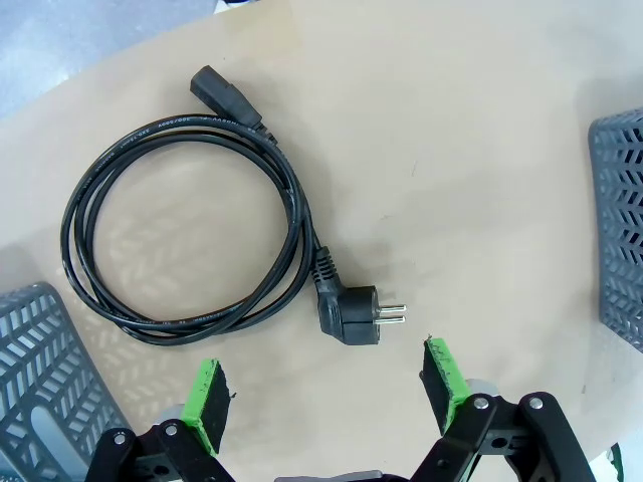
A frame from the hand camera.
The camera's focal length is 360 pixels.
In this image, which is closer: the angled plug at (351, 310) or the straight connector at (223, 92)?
the straight connector
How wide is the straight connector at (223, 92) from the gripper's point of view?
1.6 cm
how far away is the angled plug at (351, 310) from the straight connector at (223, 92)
14.4 cm
